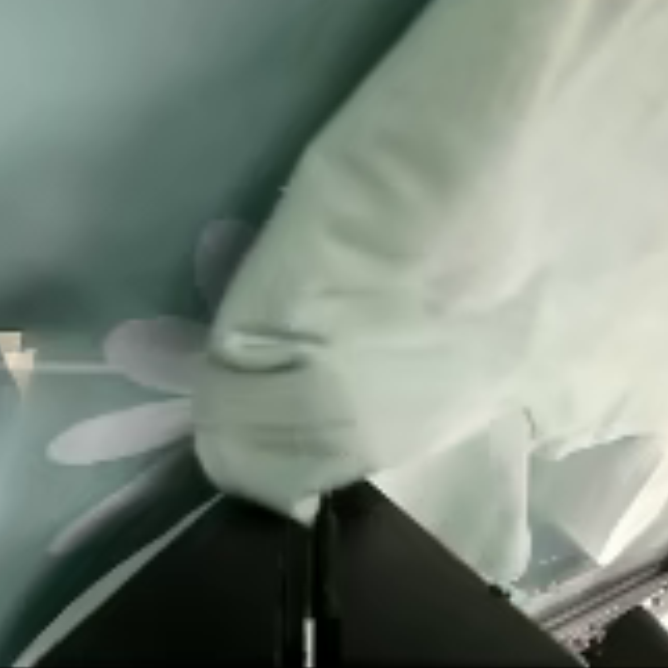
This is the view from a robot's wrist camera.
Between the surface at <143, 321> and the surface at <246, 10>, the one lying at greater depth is the surface at <143, 321>.
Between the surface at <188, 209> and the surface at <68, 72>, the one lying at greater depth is the surface at <188, 209>.
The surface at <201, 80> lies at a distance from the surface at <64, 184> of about two centimetres.
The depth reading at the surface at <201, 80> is fourteen centimetres.
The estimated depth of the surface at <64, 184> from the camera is thirteen centimetres.
